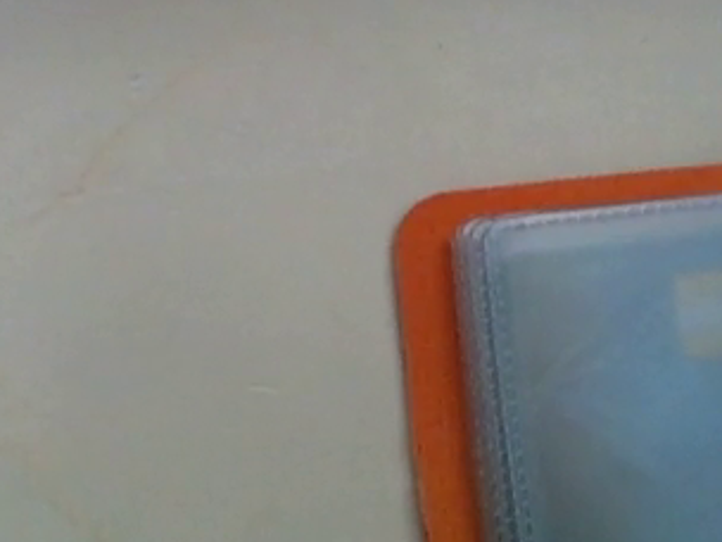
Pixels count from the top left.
Prompt: Where along the depth axis is the spot at (507, 43), counting from the camera?
Response: 0.134 metres

Prompt: Estimate depth: the spot at (464, 410).
Response: 0.128 metres

Prompt: How far does the camera sit from the spot at (3, 72)?
Response: 0.118 metres

Prompt: is the camera less than 0.2 metres away from the spot at (241, 431)
(yes/no)
Response: yes

Prompt: Quick one: depth of the spot at (393, 79)?
Response: 0.130 metres

